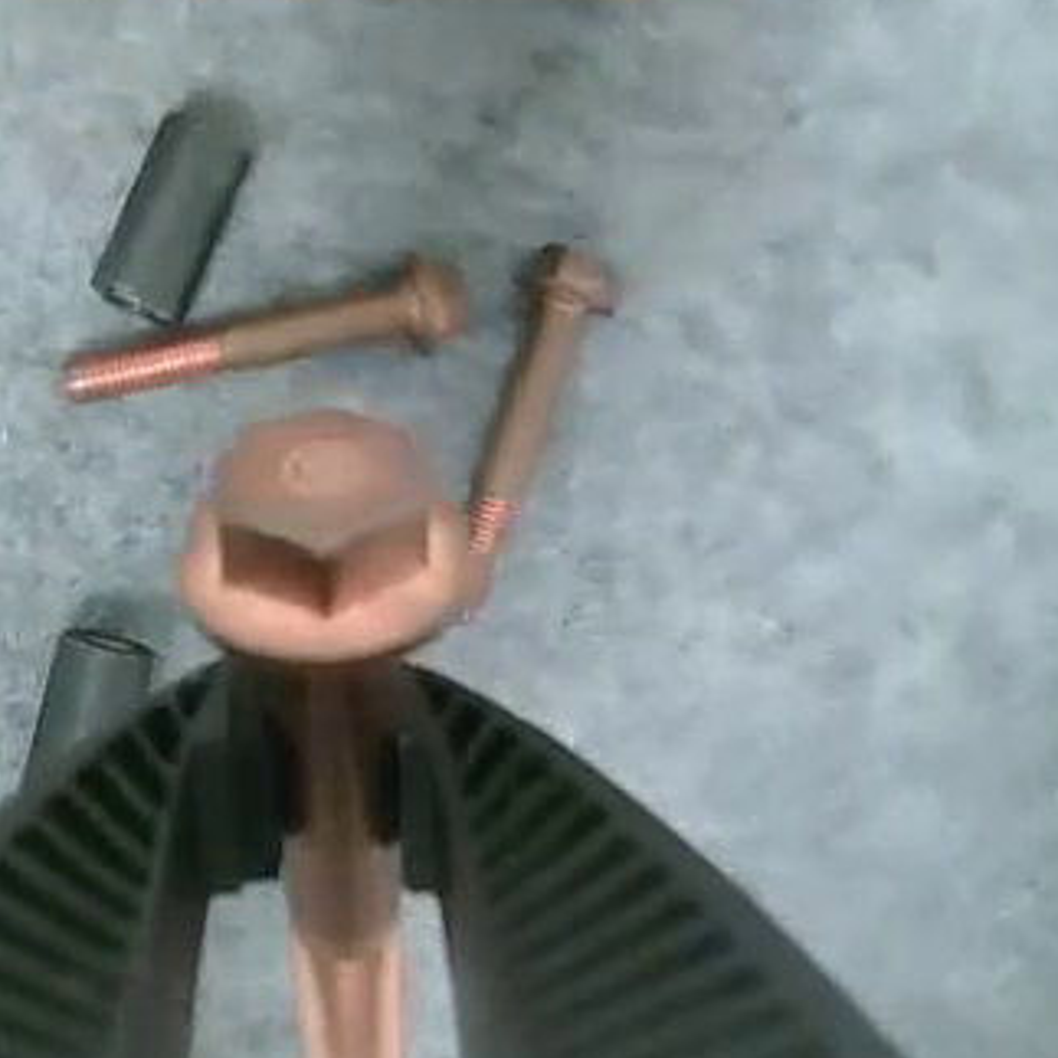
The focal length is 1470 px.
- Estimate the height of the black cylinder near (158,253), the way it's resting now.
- The black cylinder near (158,253) rises 1.6 centimetres from the table.
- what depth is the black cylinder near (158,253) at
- The distance from the camera to the black cylinder near (158,253) is 25.7 centimetres.
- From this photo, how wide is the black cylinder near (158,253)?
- The width across the black cylinder near (158,253) works out to 1.7 centimetres.
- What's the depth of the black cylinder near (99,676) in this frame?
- From where the picture was taken, the black cylinder near (99,676) is about 25.8 centimetres away.
